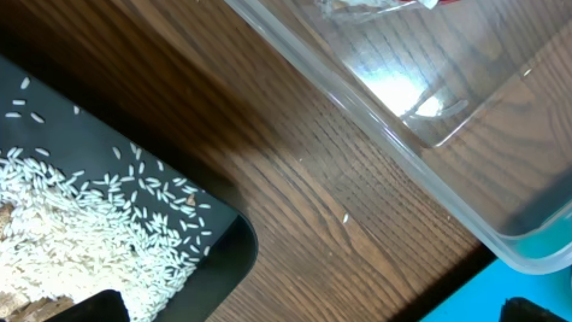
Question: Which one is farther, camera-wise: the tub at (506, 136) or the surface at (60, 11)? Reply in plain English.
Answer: The tub at (506, 136), it's more distant.

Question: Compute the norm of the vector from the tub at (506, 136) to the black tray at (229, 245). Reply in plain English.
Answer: Somewhere around 16.9 cm.

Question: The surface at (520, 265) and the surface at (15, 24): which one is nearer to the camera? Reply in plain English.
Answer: Pretty sure it's the surface at (520, 265).

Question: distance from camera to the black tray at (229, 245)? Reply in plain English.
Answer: I'd say 21.6 cm.

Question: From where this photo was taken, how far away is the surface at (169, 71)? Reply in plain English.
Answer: The depth is 19.4 cm.

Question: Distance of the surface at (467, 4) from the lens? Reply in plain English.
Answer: Around 19.1 cm.

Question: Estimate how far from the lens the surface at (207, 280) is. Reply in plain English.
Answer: The camera is 21.5 cm from the surface at (207, 280).

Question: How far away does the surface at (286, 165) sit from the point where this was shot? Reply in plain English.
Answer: The depth is 21.5 cm.

